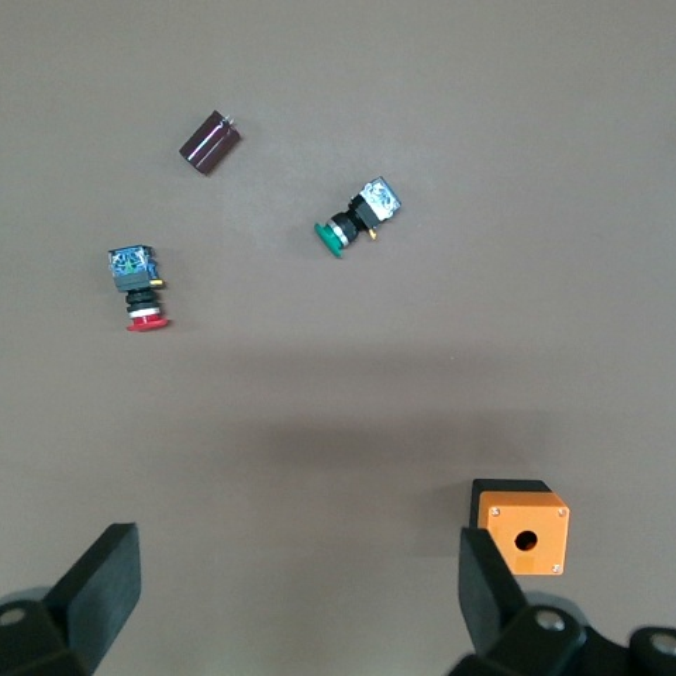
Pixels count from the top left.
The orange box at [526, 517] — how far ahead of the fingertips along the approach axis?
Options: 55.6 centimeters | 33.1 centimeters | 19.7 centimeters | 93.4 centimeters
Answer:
33.1 centimeters
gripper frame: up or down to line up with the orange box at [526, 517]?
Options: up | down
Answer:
down
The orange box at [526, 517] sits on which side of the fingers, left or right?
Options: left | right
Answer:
right
